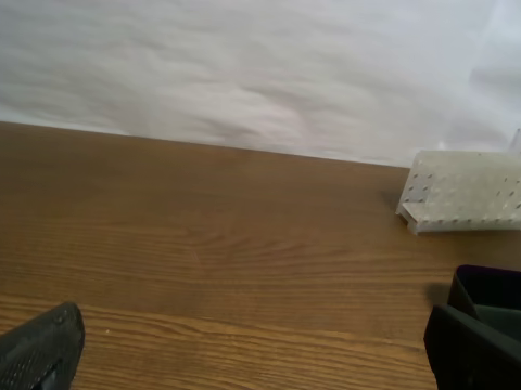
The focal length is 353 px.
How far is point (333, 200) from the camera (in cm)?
51.2
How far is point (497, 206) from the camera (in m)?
0.45
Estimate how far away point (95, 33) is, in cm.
56.2
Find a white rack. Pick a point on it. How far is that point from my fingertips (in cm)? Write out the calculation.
Where the fingertips would meet: pixel (252, 326), depth ≈ 9.6 cm
White rack: pixel (471, 189), depth ≈ 43.6 cm
Ahead = object depth - fingertip depth = 43.6 - 9.6 = 34.0 cm
Right of the fingertips ≈ 27.4 cm
Down from the fingertips ≈ -4.3 cm
Straight-line distance = √(ahead² + right² + down²) = √(34.0² + 27.4² + (-4.3)²) = 43.9 cm
